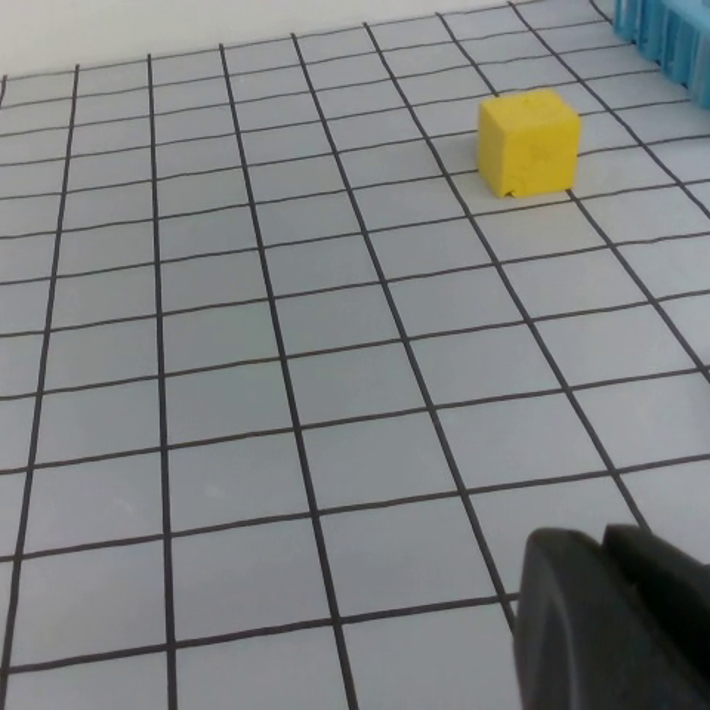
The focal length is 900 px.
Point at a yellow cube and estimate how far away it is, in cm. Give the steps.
Pixel: (530, 132)
Opposite edges: (528, 92), (528, 194)
Size in pixels = 194 - 92 = 102 px
Actual size ~ 5.3 cm
Distance from the camera = focal length * actual size / size in pixels = 900 * 5.3 / 102 = 46.8 cm
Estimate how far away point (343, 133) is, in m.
0.523
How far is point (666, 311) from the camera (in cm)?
36.9
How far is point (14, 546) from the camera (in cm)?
30.5
